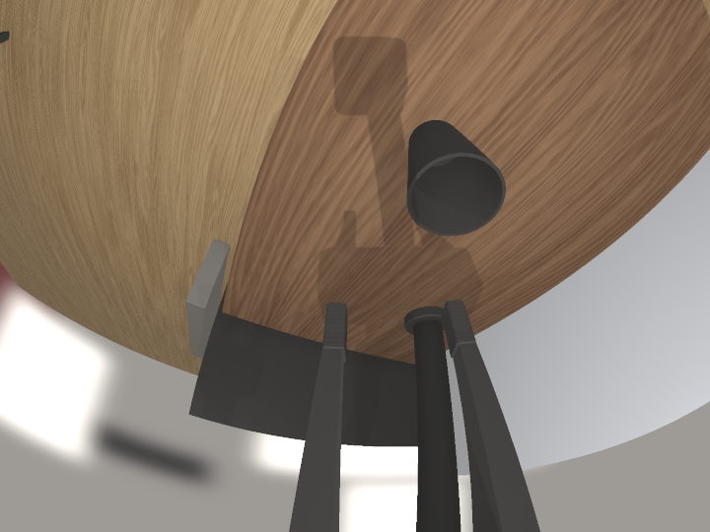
Is the surface at x=264, y=228 within a radius of 0.21 meters around the gripper fingertips?
No.

Along the line the hand is pointing, how far ahead of the fingertips does the cup lie? In m, please. Answer in a sentence.
The cup lies ahead of the gripper tips, along the gripper axis, by 0.163 meters.

Would the hand remain short of the surface at x=349, y=84 following a 0.3 meters forward move along its axis?
No.

What lateral offset separates the cup from the gripper's fingertips? In m, please. Answer in a sentence.
Seen from the wrist camera, the cup is offset from the fingertips by 0.073 meters right.

